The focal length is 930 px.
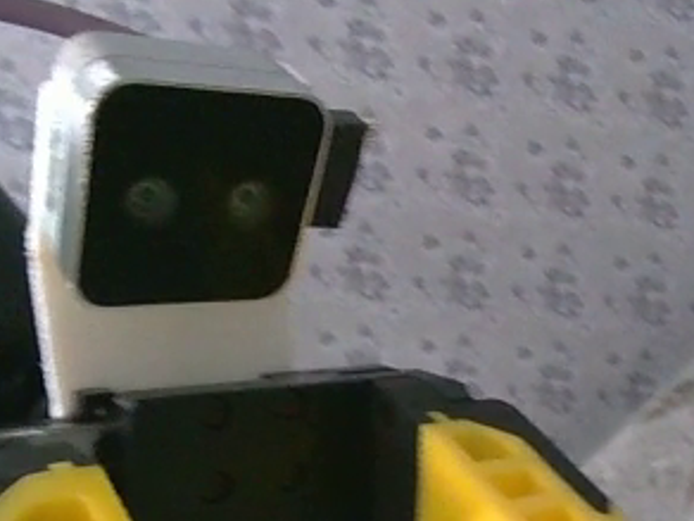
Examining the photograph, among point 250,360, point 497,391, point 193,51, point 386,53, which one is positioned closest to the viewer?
point 193,51

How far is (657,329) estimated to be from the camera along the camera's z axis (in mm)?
816

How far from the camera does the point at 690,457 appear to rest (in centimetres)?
65.1

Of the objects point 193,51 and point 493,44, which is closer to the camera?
point 193,51

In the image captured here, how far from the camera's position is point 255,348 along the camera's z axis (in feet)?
0.631

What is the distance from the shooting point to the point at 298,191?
0.576 feet

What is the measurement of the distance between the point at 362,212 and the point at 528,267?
0.498 ft

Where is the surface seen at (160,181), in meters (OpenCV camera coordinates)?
(-0.031, -0.013, 0.161)

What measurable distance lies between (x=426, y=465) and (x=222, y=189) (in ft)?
0.211

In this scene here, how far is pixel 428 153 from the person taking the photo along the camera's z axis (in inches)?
29.75

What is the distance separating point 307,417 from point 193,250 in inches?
1.65

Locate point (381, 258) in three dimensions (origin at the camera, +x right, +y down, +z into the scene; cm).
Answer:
(2.9, -0.1, 76.1)

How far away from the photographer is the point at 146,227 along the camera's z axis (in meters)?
0.165

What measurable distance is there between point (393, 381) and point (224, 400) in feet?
0.121

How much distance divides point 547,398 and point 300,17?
0.378 m

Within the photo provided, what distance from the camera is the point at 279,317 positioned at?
190 millimetres

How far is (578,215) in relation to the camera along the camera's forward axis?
2.580 ft

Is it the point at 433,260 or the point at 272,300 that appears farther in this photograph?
the point at 433,260

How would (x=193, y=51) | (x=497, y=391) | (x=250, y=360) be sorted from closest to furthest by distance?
(x=193, y=51), (x=250, y=360), (x=497, y=391)

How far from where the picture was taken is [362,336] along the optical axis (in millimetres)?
768

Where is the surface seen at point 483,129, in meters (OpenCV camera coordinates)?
(0.112, -0.105, 0.761)

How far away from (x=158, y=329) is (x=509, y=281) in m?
0.629

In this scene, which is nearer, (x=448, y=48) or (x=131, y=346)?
(x=131, y=346)
